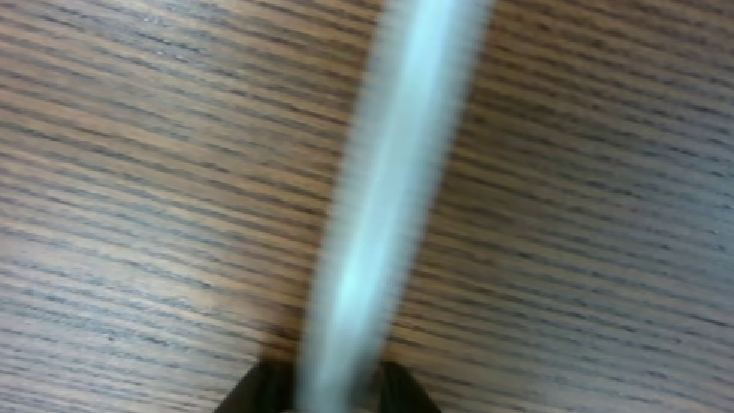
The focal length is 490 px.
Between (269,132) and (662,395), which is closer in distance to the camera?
(269,132)

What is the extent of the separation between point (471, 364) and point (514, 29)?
62 mm

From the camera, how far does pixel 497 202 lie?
8.6 centimetres

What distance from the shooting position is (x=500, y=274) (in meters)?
0.091

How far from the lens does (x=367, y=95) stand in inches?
3.12

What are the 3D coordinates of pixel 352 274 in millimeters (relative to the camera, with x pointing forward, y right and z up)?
(89, -3, -13)

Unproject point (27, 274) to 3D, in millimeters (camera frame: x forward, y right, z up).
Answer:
(87, -64, -13)

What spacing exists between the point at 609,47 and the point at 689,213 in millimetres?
33

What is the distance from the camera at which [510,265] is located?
9.0 centimetres

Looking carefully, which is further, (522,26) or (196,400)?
(196,400)

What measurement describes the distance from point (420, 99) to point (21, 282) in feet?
0.267

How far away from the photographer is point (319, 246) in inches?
3.44

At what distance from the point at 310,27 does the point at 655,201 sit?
0.066 m

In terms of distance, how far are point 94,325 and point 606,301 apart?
0.323 ft

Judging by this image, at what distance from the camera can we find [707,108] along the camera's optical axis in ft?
0.271

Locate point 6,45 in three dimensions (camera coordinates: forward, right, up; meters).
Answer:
(0.074, -0.058, 0.026)

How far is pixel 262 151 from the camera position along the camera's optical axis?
0.267 feet

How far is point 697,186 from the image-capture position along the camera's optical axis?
0.087 meters

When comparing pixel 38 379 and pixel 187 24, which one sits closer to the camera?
pixel 187 24

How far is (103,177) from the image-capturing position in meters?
0.082

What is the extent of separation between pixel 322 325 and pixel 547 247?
0.044 meters
